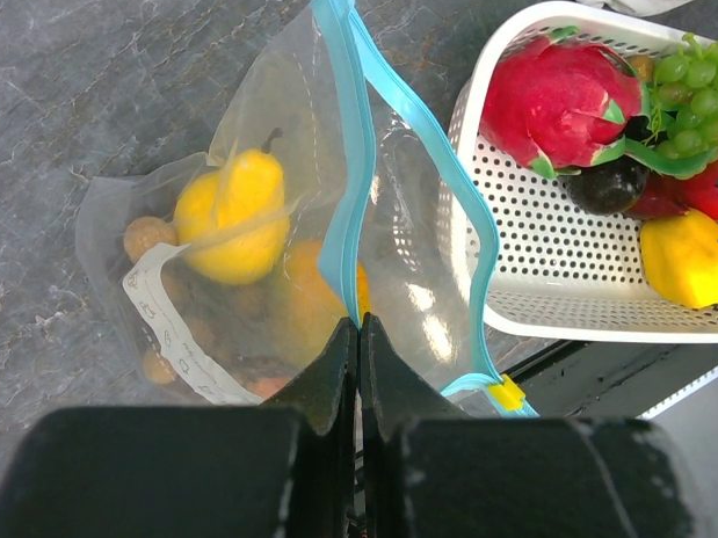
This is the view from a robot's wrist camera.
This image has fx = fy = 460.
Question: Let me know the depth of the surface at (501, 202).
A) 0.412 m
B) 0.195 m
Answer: A

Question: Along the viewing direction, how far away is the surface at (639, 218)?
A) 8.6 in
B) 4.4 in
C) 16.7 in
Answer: C

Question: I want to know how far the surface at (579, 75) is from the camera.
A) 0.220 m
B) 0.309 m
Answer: B

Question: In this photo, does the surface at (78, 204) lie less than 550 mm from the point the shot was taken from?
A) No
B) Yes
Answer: B

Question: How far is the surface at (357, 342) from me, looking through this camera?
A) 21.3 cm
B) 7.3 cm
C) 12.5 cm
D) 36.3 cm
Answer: C

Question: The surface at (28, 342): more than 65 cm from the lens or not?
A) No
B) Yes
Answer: A

